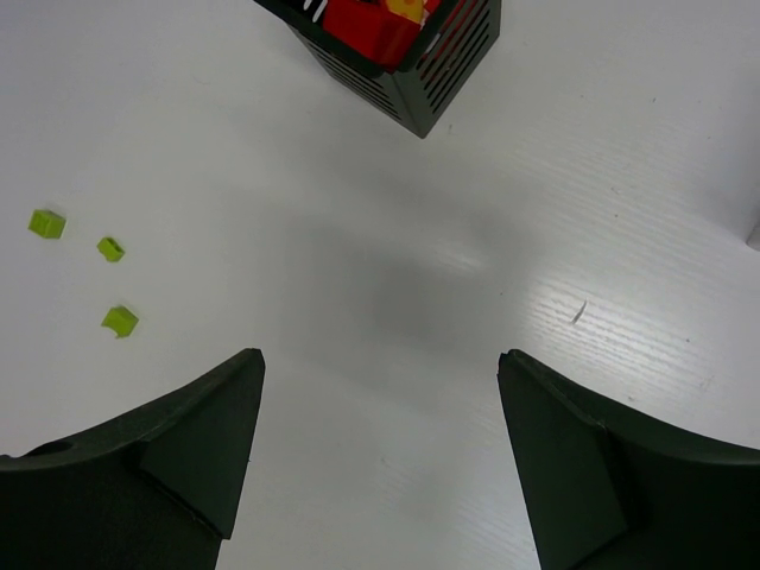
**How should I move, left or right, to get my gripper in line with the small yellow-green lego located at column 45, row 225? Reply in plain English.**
Measured against the claw, the small yellow-green lego located at column 45, row 225 lies left.

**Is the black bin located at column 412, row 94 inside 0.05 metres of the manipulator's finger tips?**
No

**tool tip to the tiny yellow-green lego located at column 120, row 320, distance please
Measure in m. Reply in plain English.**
From the end effector fingertips to the tiny yellow-green lego located at column 120, row 320 it is 0.258 metres.

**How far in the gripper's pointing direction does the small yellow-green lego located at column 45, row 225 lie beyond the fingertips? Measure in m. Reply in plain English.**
The axial distance from the jaws to the small yellow-green lego located at column 45, row 225 is 0.175 metres.

